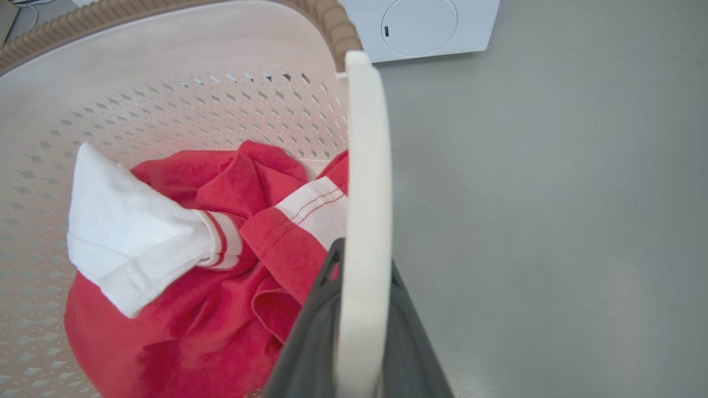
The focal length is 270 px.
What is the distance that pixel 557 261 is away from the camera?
0.191 meters

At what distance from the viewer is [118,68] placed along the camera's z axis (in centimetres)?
14.8

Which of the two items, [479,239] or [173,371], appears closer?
[173,371]

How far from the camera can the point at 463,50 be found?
0.734 ft

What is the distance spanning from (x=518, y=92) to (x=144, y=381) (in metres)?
0.319

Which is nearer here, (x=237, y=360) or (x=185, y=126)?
(x=237, y=360)

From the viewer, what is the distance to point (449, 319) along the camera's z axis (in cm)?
19.9

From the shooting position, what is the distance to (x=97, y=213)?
0.150 metres

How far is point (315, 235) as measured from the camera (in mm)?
136

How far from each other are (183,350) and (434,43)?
0.274 metres

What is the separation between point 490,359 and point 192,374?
0.624ft

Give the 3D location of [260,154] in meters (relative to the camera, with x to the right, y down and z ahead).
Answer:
(-0.065, -0.031, 0.190)

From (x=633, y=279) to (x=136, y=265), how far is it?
0.992 ft

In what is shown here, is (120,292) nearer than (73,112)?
Yes

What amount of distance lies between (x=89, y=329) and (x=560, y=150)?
0.333m

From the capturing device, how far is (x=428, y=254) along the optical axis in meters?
0.210

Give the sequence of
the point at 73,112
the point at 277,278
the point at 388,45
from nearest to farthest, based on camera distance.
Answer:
the point at 277,278 < the point at 73,112 < the point at 388,45

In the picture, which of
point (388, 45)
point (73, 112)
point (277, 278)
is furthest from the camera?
point (388, 45)

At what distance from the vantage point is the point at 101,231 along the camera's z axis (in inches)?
5.76

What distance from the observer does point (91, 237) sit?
14.8cm

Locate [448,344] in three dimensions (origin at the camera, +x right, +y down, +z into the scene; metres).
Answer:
(0.069, 0.107, 0.197)

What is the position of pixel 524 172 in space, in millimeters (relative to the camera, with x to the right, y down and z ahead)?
(130, -20, 206)
